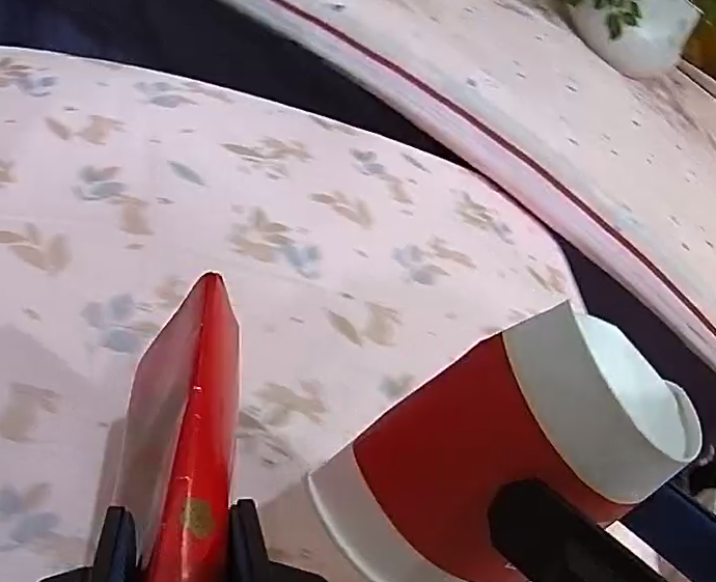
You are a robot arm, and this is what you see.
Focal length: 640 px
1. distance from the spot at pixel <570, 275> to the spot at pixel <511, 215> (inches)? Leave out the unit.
2.2
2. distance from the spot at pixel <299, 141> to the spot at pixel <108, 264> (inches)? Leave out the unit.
5.9
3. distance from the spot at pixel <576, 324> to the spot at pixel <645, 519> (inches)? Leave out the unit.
2.9
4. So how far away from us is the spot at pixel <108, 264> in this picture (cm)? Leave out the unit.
24.3
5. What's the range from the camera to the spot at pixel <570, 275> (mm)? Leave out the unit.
421
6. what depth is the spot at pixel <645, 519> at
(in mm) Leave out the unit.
164
